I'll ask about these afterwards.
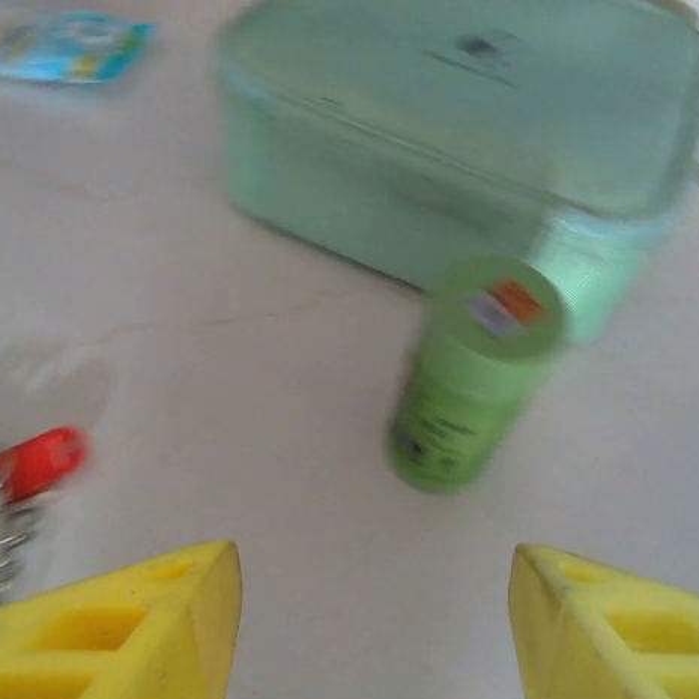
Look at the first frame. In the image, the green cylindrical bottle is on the right.
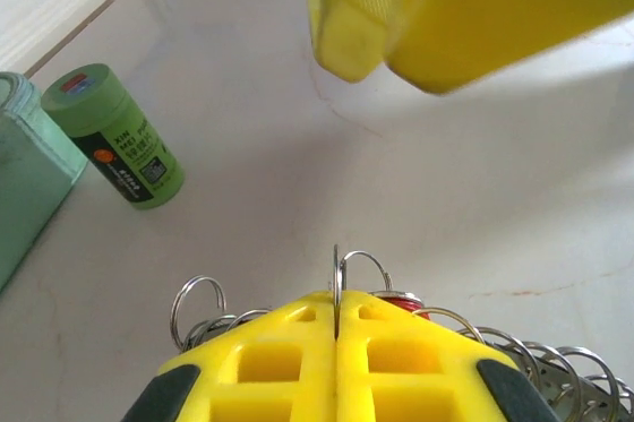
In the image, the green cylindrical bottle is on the left.
